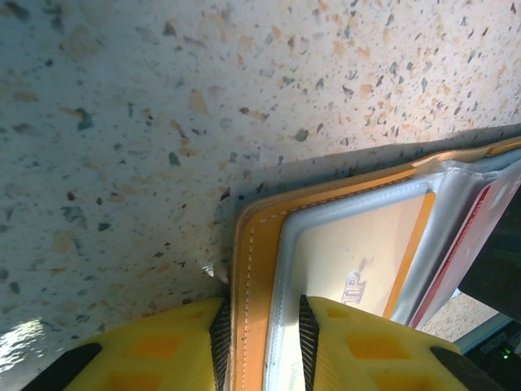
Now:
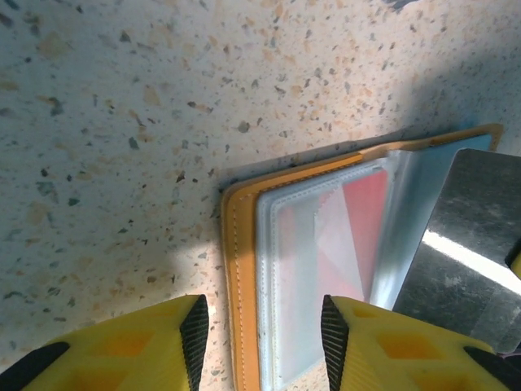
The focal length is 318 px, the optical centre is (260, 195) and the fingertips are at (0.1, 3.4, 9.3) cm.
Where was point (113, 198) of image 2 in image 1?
[149, 220]
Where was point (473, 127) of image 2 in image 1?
out of view
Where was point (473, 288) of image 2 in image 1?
out of view
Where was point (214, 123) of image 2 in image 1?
[268, 132]
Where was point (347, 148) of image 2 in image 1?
[411, 155]
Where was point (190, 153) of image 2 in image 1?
[238, 167]
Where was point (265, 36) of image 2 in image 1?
[339, 24]
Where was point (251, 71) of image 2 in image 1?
[317, 68]
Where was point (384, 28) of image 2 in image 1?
[480, 9]
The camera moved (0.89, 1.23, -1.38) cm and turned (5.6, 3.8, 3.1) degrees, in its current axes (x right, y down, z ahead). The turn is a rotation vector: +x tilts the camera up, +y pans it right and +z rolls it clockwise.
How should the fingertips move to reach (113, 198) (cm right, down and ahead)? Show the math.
Match in image 1: (149, 220)
Lens distortion: small
Without the rotation = (149, 220) rotated by (-5.6, -3.8, -3.1) degrees = (125, 260)
Shift in y = 260 - 198 = 62 px
Pixels from centre = 260 - 195 = 65 px
Depth = (focal length · move down - pixels from centre · move ahead) / shift = (318 · 1.23 - 65 · (-1.38)) / 62 = (391.14 - (-89.7)) / 62 = 480.84 / 62 = 7.8 cm
Right of the camera = (x - centre x) · depth / focal length = (113 - 260) · 7.8 / 318 = -3.6 cm
Down from the camera = (y - centre y) · depth / focal length = (198 - 195) · 7.8 / 318 = 0.1 cm
Offset = (right, down, depth) - fingertips = (-3.6, 0.1, 7.8) - (0.1, 3.4, 9.3) = (-3.7, -3.3, -1.5) cm
If I closed now, would that point be between the fingertips? no
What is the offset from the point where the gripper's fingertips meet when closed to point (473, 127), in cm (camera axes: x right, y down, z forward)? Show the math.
Match in image 1: out of view, so can't triangulate
Depth ≈ 16.8 cm
Right of the camera = (x - centre x) · depth / focal length = (473 - 260) · 16.8 / 318 = 11.3 cm
Down from the camera = (y - centre y) · depth / focal length = (127 - 195) · 16.8 / 318 = -3.6 cm
Offset = (right, down, depth) - fingertips = (11.3, -3.6, 16.8) - (0.1, 3.4, 9.3) = (11.2, -7.0, 7.5) cm
If I closed now, would that point be between the fingertips? no
